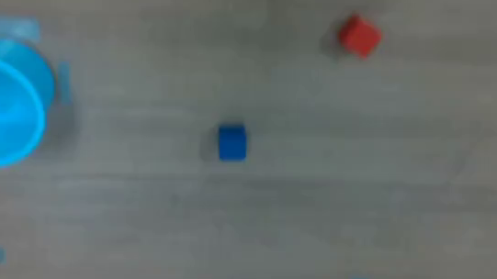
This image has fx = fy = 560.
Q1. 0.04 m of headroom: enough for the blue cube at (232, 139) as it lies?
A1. yes

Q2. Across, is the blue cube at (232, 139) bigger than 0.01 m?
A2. yes

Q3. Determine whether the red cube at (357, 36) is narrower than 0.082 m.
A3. yes

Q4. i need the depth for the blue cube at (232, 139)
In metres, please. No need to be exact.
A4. 0.52

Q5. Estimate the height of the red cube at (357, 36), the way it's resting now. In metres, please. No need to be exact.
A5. 0.03

